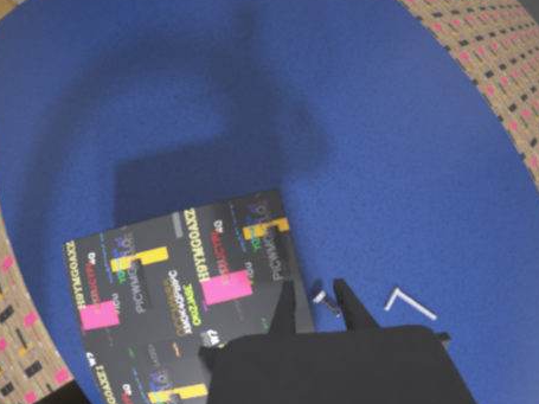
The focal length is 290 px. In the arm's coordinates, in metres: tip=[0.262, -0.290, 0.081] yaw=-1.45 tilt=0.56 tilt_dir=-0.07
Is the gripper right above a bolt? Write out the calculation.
Bolt: at (325, 302)
Spot straight below the gripper: (286, 279)
Gap right in the image ≈ 0.035 m
Gap up in the image ≈ -0.023 m
Image right, in the arm's axes = (cos(yaw), sin(yaw)) = (cos(-1.45), sin(-1.45)) = (0.121, -0.993)
Image up, in the arm's axes = (-sin(yaw), cos(yaw)) = (0.993, 0.121)
Move = gap right × image right + gap up × image up = 0.035 × (0.121, -0.993) + (-0.023) × (0.993, 0.121) = (-0.019, -0.038) m
Target = tip + move = (0.262, -0.290) + (-0.019, -0.038) = (0.243, -0.328) m
Length of the move = √((-0.019)² + (-0.038)²) = 0.042 m
Lined up (within 0.02 m)? 0.042 ≥ 0.02, so no
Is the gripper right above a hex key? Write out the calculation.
Hex key: at (410, 301)
Spot straight below the gripper: (286, 279)
Gap right in the image ≈ 0.134 m
Gap up in the image ≈ -0.030 m
Image right, in the arm's axes = (cos(yaw), sin(yaw)) = (cos(-1.45), sin(-1.45)) = (0.121, -0.993)
Image up, in the arm's axes = (-sin(yaw), cos(yaw)) = (0.993, 0.121)
Move = gap right × image right + gap up × image up = 0.134 × (0.121, -0.993) + (-0.030) × (0.993, 0.121) = (-0.014, -0.137) m
Target = tip + move = (0.262, -0.290) + (-0.014, -0.137) = (0.248, -0.427) m
Length of the move = √((-0.014)² + (-0.137)²) = 0.138 m
Lined up (within 0.02 m)? 0.138 ≥ 0.02, so no
